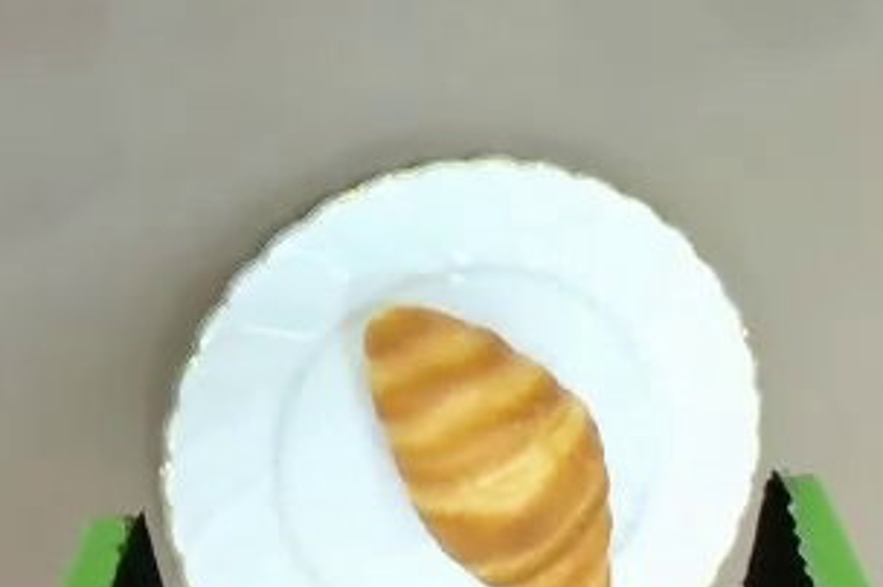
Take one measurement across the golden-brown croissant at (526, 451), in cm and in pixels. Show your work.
Actual size ≈ 6.8 cm
Edge pixels: (414, 501), (594, 421)
Size in the image = √((594 − 414)² + (501 − 421)²) = 197 px
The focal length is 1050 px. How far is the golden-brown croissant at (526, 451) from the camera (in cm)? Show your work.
Distance from the camera = focal length × actual size / size in the image = 1050 × 6.8 / 197 = 36.2 cm
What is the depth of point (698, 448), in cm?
38.5
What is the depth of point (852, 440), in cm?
41.2
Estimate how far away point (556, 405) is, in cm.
34.8
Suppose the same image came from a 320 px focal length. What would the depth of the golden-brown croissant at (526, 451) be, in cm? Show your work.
Distance from the camera = focal length × actual size / size in the image = 320 × 6.8 / 197 = 11.0 cm
